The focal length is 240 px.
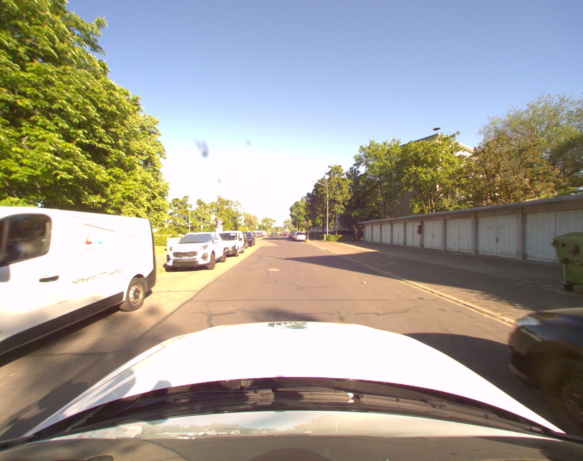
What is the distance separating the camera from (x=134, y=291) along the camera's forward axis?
15.9ft

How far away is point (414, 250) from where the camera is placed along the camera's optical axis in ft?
63.0

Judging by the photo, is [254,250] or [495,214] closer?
[495,214]

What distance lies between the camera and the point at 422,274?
28.8 feet

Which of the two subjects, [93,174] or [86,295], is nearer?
[86,295]

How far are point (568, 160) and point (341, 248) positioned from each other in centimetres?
2423

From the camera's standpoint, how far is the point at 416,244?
72.0 ft

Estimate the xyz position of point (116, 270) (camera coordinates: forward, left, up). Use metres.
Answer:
(4.26, 3.17, -0.72)

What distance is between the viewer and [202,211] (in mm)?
53565

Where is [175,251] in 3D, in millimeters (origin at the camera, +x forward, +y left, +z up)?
(9588, 4702, -835)

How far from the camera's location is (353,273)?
899cm

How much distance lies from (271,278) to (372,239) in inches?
1057

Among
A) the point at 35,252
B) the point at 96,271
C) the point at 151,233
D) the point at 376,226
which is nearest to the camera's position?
the point at 35,252

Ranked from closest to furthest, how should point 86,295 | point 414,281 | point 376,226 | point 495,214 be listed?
point 86,295
point 414,281
point 495,214
point 376,226

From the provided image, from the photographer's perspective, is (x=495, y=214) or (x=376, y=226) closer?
(x=495, y=214)

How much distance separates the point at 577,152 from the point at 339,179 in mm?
23743

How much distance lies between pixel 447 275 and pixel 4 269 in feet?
34.1

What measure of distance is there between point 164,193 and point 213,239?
63.8ft

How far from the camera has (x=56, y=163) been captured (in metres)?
6.18

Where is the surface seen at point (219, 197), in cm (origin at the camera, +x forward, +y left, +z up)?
(5576, 1685, 759)

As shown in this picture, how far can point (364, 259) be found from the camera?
547 inches

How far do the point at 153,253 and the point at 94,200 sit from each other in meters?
4.66

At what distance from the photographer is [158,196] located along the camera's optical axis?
24.4 meters
